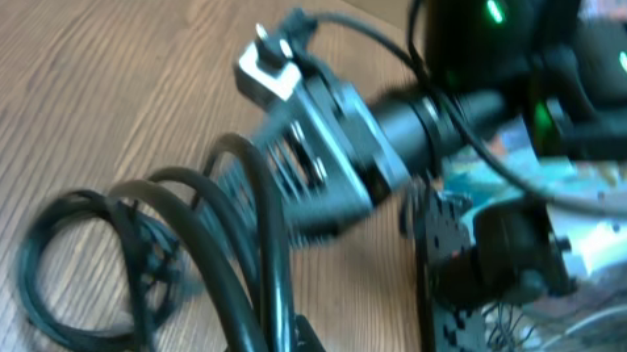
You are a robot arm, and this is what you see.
The spot at pixel (36, 222) is at a depth of 14 inches.
The spot at pixel (477, 311) is at a depth of 19 inches.
The spot at pixel (187, 319) is at a depth of 15 inches.
The spot at pixel (437, 289) is at a depth of 19 inches.
The spot at pixel (289, 103) is at a depth of 8 inches.
The spot at pixel (5, 68) is at a depth of 17 inches.
From the viewpoint of this photo, the spot at pixel (511, 0) is 8 inches away.
The actual distance between the spot at pixel (437, 289) and the spot at pixel (5, 68) is close to 21 inches.
